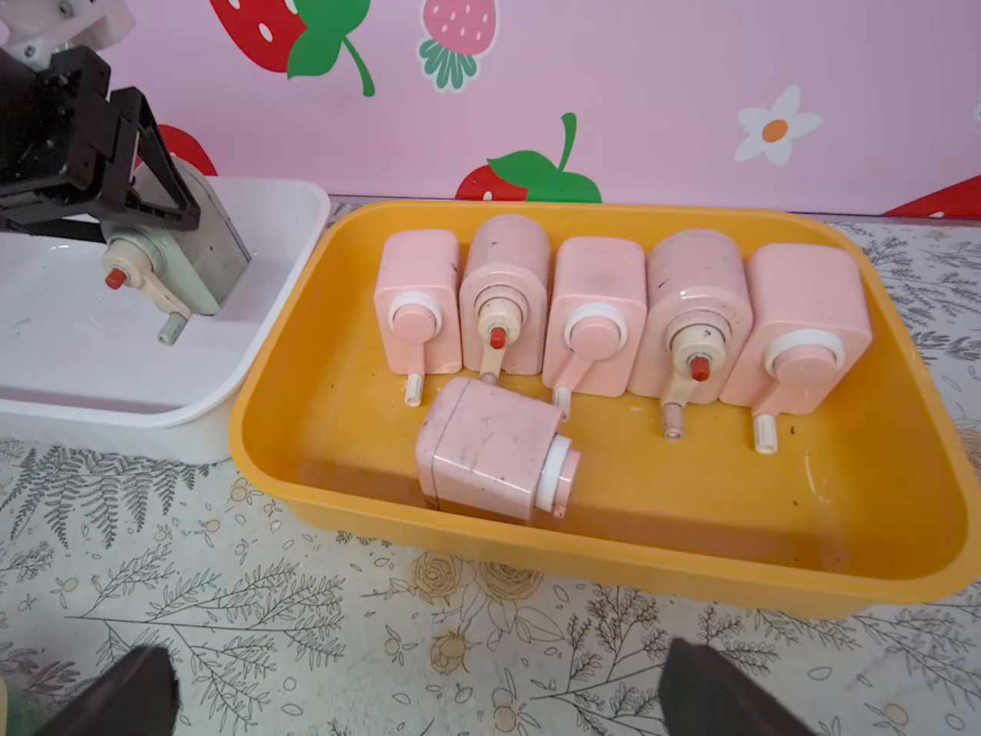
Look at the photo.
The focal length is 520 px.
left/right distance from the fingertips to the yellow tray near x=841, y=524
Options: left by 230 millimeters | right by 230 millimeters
right by 230 millimeters
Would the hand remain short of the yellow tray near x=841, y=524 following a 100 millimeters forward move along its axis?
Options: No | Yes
Yes
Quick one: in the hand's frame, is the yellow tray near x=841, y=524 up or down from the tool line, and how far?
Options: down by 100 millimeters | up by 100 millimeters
down by 100 millimeters
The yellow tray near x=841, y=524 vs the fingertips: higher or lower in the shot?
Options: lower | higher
higher
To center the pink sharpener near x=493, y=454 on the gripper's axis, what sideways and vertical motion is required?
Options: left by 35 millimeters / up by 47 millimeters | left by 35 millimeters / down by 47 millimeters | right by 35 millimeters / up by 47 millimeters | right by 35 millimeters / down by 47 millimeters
right by 35 millimeters / down by 47 millimeters
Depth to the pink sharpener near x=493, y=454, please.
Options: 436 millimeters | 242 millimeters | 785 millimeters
242 millimeters
